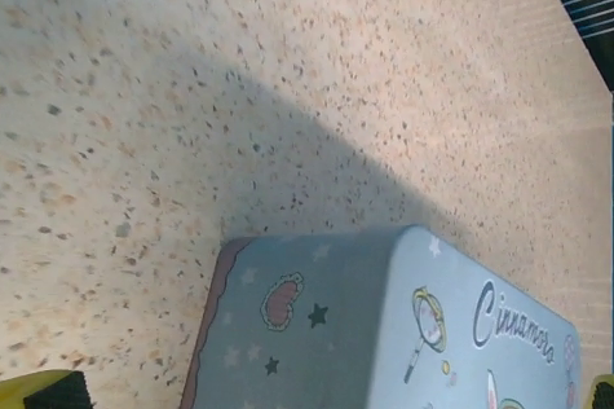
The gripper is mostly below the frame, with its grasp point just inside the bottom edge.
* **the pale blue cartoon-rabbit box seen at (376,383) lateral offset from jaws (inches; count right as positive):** +0.4
